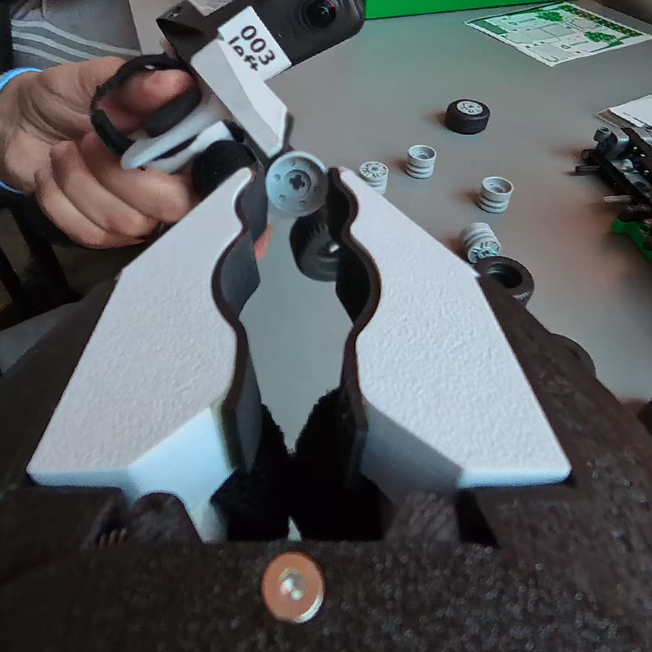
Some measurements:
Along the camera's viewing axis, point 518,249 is 28.9 cm out.
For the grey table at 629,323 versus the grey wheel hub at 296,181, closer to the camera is the grey wheel hub.
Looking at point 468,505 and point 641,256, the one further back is point 641,256.
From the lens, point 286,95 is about 38.7 cm away.
